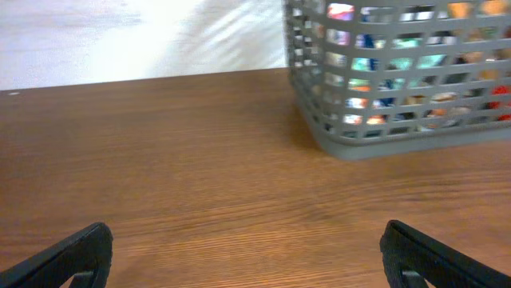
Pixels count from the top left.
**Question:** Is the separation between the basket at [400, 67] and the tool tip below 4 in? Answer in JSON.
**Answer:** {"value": false}

